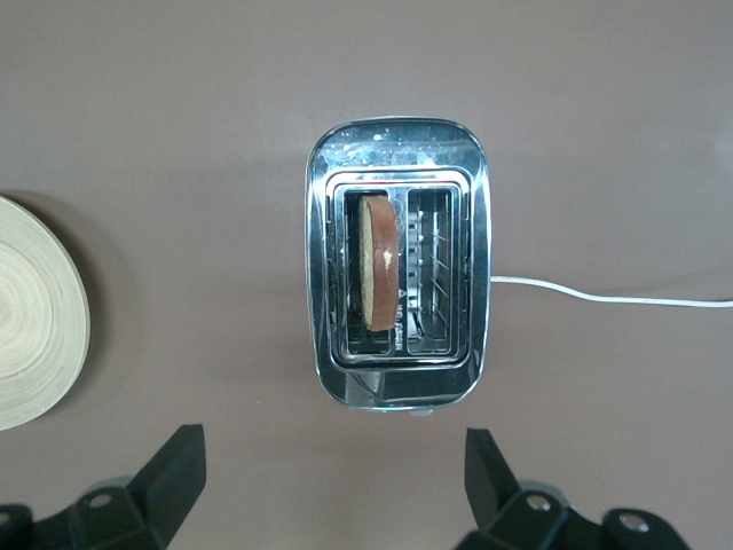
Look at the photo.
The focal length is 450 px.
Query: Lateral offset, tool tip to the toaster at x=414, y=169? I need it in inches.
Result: 1.9 in right
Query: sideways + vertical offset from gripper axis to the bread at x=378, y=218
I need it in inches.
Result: 0.7 in right, then 3.3 in up
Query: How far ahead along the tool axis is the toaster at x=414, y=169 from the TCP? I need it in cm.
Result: 20.8 cm
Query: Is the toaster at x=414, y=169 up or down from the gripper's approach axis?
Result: up
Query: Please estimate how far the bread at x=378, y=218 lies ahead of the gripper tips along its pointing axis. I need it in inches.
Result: 6.5 in
